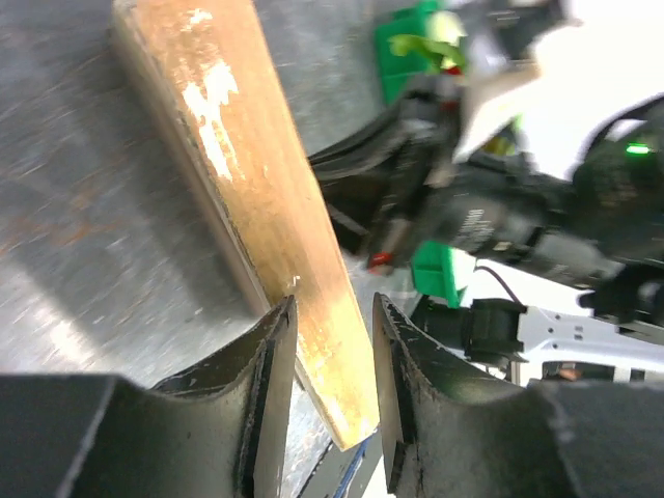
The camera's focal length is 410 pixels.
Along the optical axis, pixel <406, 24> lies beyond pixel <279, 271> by 0.24m.
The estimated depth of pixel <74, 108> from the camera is 0.19m.
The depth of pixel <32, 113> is 0.17m.
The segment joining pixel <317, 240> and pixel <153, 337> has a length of 0.13m.
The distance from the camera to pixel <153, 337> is 0.23m.
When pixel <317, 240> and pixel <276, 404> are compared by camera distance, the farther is pixel <317, 240>.
